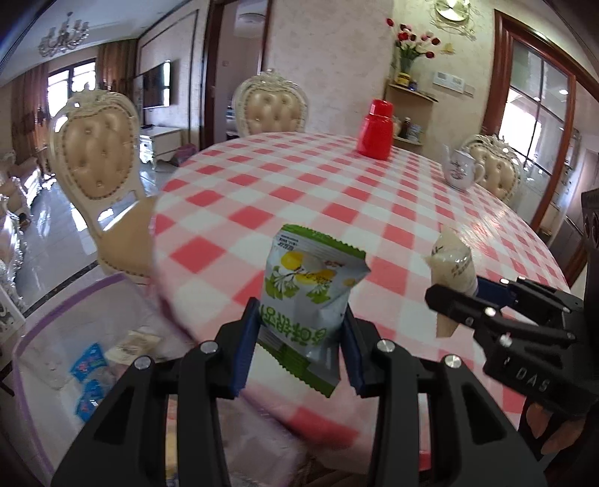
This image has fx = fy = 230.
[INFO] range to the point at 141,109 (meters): 3.038
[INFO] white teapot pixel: 461,171
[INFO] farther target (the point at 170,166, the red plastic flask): point at 170,166
